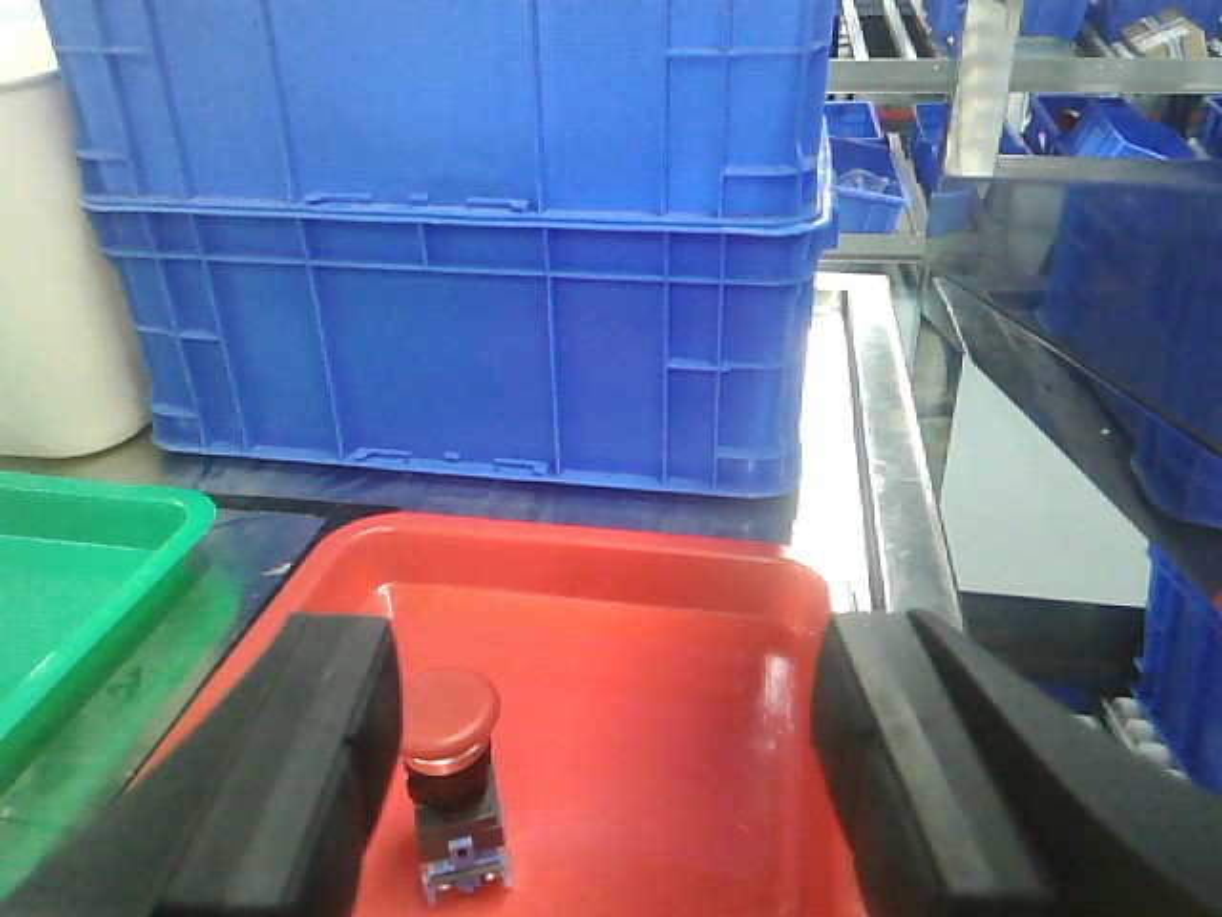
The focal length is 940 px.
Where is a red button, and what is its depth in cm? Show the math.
Pixel: (451, 705)
Edge pixels: (451, 669), (451, 772)
Span in the image = 772 - 669 = 103 px
Actual span ≈ 3.3 cm
Depth = focal length × actual span / span in the image = 940 × 3.3 / 103 = 30.1 cm
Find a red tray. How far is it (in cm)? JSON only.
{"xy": [646, 658], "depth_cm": 43.7}
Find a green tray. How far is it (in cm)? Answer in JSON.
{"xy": [90, 553], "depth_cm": 51.8}
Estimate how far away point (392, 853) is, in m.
0.351
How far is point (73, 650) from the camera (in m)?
0.404
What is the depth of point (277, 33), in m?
0.479
